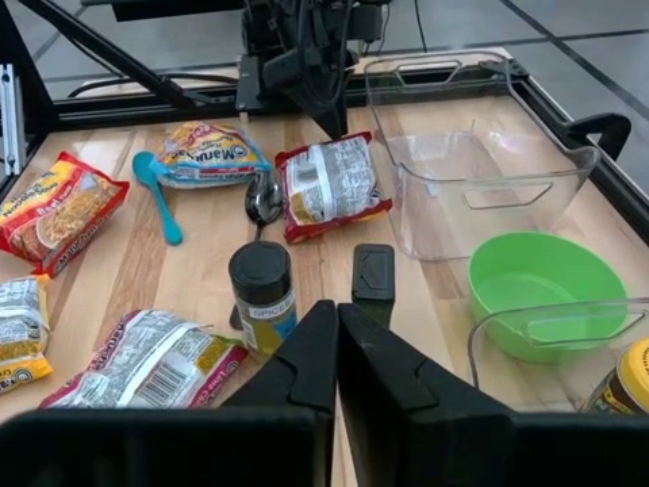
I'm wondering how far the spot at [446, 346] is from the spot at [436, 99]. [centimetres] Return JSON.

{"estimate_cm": 43.8}

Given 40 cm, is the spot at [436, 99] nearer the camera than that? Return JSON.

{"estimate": false}

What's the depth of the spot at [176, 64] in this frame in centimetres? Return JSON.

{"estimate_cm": 296.0}

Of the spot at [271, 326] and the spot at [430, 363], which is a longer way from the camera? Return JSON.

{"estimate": "spot at [271, 326]"}

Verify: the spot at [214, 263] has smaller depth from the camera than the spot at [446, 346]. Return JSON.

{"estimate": false}

